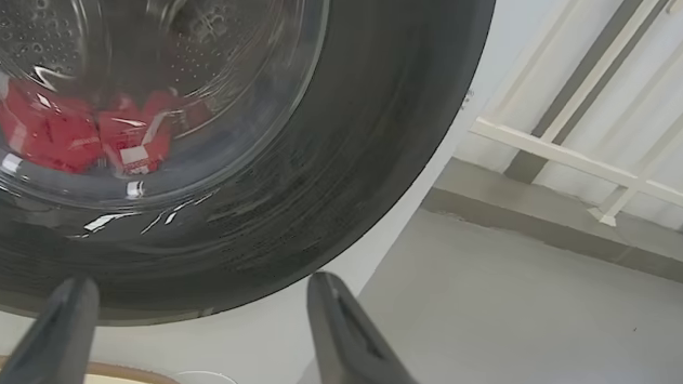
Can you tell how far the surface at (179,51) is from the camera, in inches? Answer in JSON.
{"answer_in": 15.9}
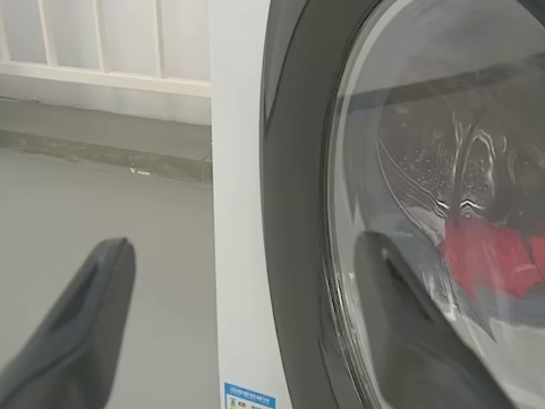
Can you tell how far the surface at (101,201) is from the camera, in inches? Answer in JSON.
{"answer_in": 52.6}
